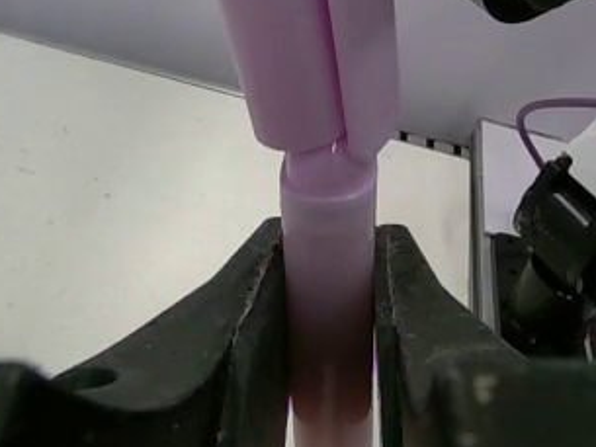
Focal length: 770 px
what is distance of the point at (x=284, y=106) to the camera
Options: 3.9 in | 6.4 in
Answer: 3.9 in
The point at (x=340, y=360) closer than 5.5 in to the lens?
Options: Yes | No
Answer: Yes
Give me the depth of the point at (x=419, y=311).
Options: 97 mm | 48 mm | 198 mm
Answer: 97 mm
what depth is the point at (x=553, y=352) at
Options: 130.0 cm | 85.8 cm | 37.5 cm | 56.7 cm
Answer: 56.7 cm
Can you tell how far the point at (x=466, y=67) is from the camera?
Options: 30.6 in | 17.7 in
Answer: 30.6 in
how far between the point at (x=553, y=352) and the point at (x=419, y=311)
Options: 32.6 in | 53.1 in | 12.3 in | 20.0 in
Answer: 20.0 in
